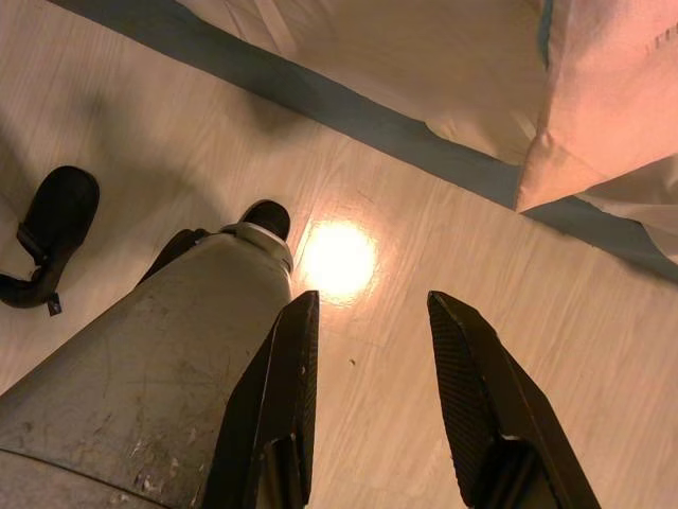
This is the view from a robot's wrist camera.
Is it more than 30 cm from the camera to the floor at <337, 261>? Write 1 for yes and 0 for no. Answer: 1
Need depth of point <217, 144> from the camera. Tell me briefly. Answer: Around 59 cm.
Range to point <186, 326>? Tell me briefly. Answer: Approximately 13 cm.
